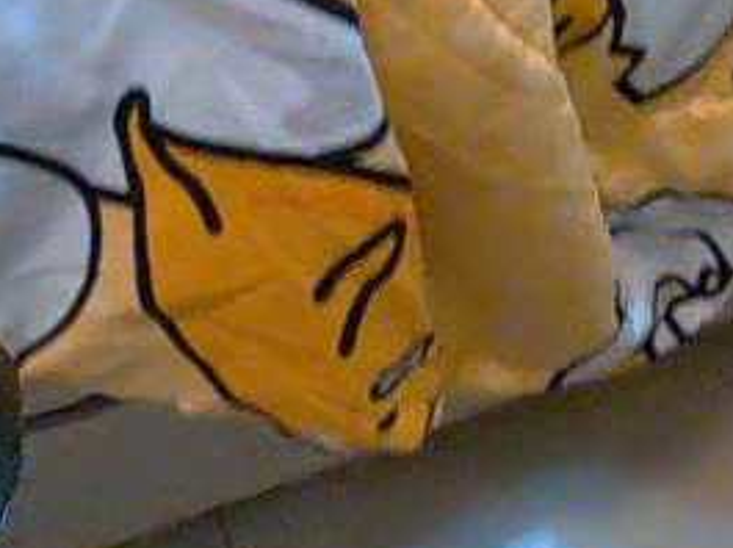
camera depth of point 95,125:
325 millimetres
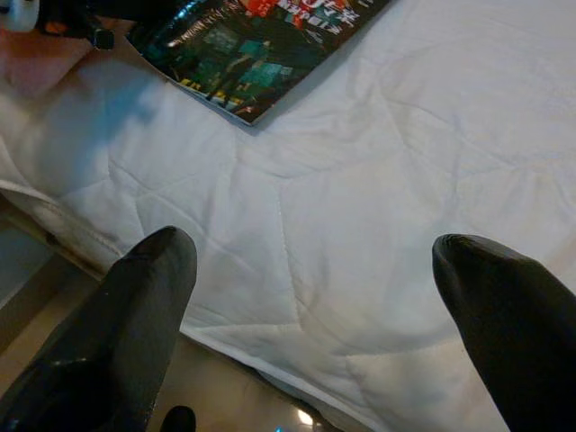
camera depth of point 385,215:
209 millimetres
